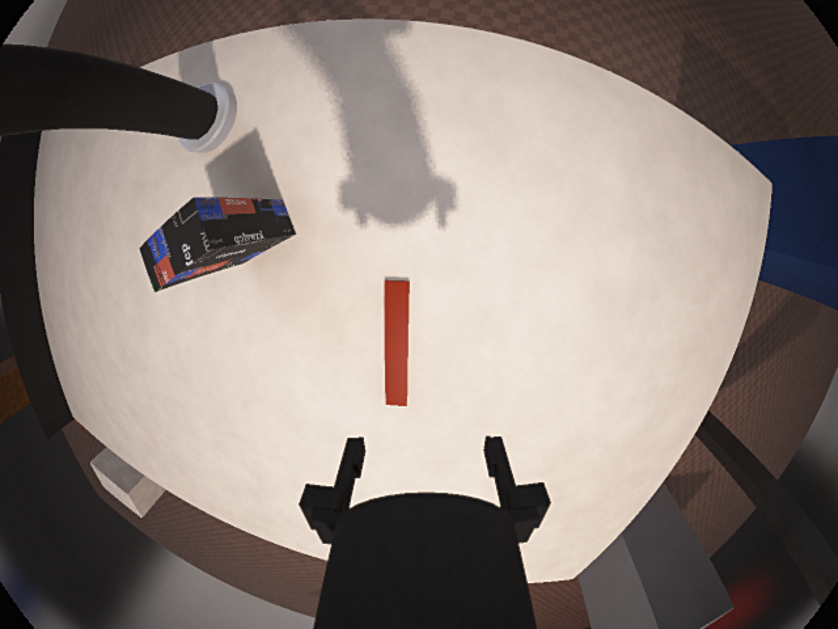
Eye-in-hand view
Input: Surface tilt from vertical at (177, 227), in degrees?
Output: 90°
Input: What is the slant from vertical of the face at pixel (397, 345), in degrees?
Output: 90°
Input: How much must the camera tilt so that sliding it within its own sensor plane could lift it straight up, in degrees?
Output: 72°
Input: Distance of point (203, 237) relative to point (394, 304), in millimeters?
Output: 192 millimetres
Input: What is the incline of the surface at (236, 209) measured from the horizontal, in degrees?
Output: 90°
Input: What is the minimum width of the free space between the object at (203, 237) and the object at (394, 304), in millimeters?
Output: 108 millimetres
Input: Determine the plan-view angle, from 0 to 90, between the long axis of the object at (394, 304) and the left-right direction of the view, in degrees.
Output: 88°
